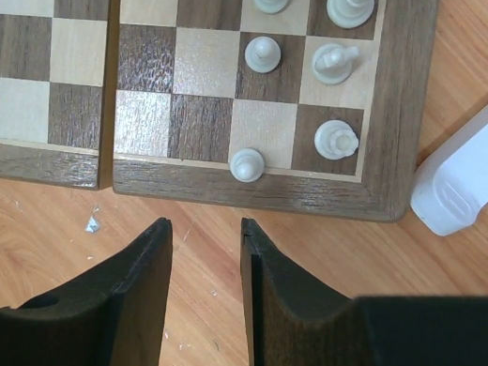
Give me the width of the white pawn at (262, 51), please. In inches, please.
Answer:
0.6 in
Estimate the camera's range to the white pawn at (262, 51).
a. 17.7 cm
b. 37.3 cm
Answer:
a
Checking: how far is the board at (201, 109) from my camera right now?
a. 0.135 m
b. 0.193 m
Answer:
b
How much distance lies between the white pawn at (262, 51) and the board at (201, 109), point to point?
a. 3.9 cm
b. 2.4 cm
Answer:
a
